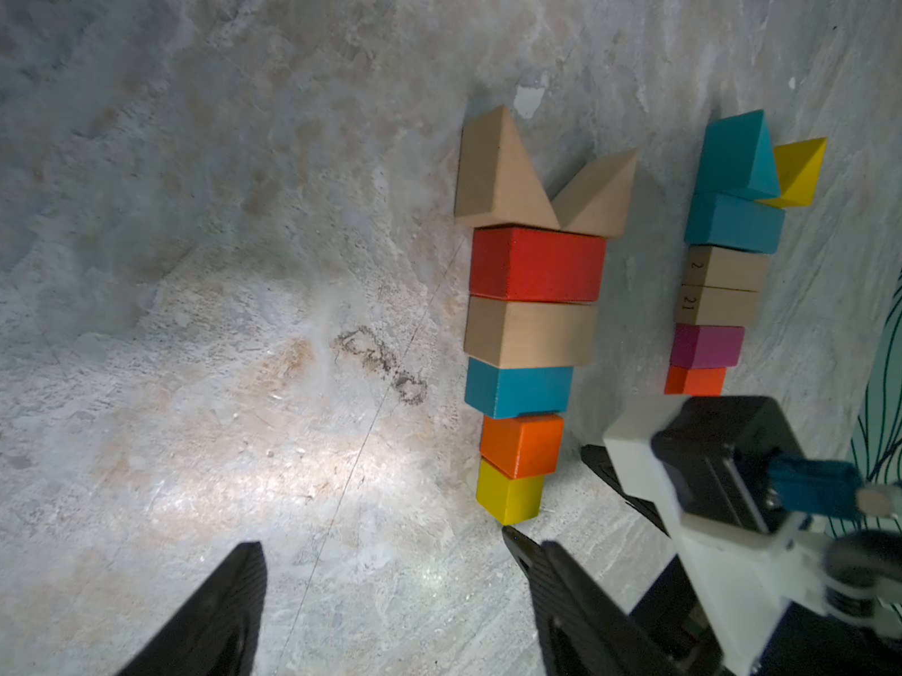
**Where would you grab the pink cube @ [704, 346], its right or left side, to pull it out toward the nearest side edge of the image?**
right

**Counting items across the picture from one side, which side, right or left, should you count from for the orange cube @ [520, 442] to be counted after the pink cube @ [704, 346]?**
right

